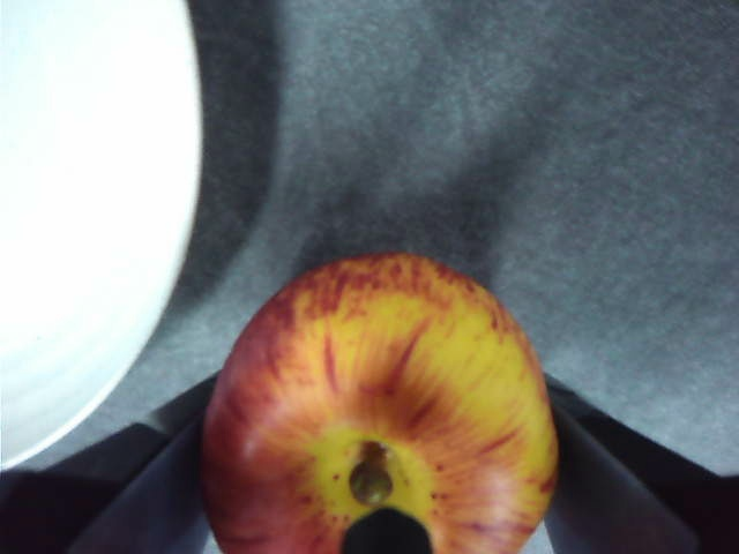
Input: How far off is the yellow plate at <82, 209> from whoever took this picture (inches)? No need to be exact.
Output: Its depth is about 5 in.
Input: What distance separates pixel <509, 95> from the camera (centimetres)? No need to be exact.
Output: 13 cm or so.
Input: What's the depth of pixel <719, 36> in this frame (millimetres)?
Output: That's 125 mm.
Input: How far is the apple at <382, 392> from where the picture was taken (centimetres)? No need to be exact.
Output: Close to 8 cm.
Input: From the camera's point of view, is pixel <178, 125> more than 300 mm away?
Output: no
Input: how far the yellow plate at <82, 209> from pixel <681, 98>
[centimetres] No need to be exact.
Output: Roughly 15 cm.
